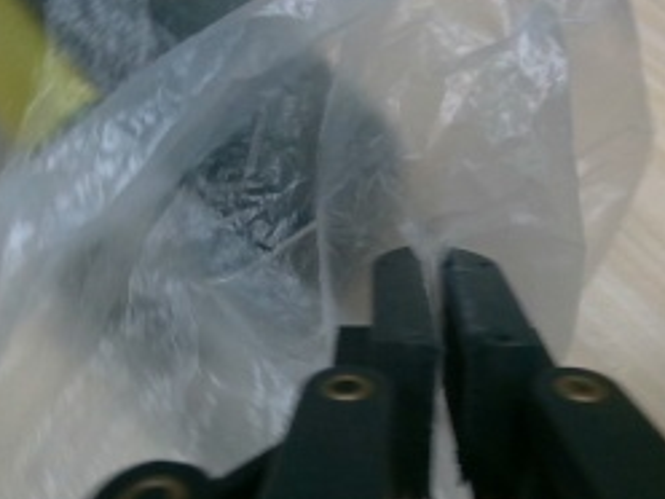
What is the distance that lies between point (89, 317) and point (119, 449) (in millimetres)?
38

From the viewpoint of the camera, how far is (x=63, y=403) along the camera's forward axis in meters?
0.15

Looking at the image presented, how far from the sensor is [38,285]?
16.5cm

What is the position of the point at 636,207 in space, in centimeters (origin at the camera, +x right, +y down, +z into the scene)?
(9.2, -1.3, 16.8)

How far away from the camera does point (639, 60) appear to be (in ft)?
0.61

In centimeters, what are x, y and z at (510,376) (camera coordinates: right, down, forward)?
(2.3, 1.7, 7.4)

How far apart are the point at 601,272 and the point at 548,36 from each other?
8.0 centimetres

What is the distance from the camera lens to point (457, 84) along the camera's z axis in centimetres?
17.8

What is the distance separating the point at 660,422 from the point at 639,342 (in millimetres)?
22

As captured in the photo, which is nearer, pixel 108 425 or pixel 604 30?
pixel 108 425

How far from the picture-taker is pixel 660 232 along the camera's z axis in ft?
0.54

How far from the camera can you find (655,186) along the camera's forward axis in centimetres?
17.0

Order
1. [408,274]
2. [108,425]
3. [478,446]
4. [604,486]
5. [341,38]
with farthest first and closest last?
[341,38] → [108,425] → [408,274] → [478,446] → [604,486]

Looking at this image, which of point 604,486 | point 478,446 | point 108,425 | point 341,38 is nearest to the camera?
point 604,486

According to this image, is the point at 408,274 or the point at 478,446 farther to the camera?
the point at 408,274

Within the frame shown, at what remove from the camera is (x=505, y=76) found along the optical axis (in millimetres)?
180

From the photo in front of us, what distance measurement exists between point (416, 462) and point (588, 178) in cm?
12.6

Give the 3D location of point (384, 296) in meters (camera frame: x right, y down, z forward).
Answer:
(0.008, 0.007, 0.090)

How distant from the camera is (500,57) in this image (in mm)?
182

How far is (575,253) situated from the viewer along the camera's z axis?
0.537 ft
